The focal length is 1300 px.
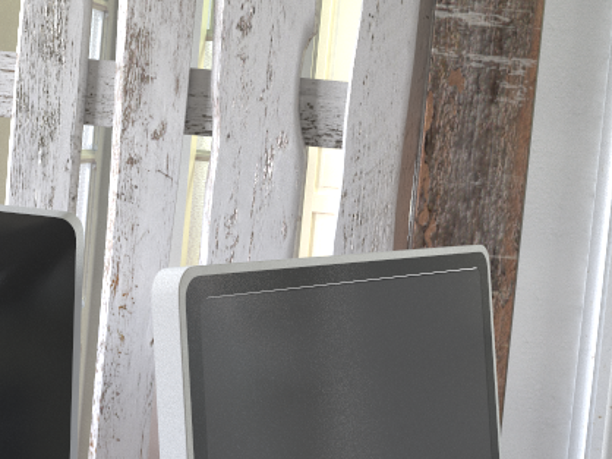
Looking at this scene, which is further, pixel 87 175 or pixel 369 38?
pixel 87 175

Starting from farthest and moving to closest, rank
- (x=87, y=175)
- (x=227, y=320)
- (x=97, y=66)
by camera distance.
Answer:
(x=87, y=175) > (x=97, y=66) > (x=227, y=320)

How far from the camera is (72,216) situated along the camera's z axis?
1.16 metres

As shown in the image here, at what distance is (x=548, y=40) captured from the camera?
7.10 ft

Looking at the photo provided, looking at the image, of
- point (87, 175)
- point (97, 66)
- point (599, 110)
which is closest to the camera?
point (599, 110)

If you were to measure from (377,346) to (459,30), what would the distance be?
123cm

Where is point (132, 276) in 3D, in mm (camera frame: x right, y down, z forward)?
(-311, 84, 2328)

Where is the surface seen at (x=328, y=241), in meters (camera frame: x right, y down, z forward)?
(0.10, 0.05, 5.79)

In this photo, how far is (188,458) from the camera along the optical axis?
0.83m

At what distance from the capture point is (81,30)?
231 centimetres

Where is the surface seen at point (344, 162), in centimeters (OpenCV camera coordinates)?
(7, -12, 227)

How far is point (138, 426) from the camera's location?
2.35m

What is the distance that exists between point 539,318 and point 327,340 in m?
1.28

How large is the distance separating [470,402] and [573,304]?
3.45 feet

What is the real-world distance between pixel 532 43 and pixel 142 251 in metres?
0.77

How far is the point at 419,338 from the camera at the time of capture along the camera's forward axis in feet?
3.63

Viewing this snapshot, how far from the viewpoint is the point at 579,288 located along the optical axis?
7.18 ft

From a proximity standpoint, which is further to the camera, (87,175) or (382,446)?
(87,175)

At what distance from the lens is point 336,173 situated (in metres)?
5.77

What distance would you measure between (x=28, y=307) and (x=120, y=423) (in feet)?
4.01

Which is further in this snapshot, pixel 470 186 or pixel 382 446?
pixel 470 186

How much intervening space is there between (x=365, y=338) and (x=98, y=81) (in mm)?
1412

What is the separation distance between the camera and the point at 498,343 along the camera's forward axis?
2.21m
